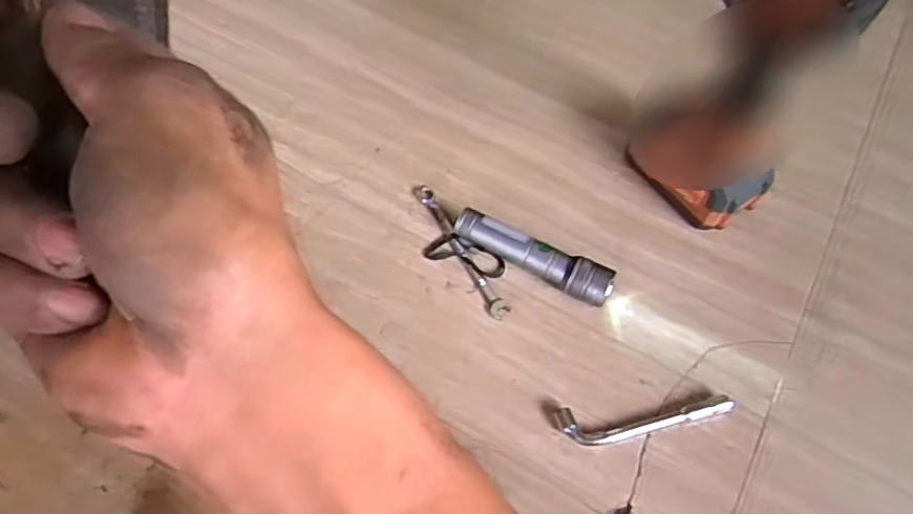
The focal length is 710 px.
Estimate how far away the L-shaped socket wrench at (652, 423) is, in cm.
57.0
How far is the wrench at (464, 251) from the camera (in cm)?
66.0
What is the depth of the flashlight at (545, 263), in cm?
63.7
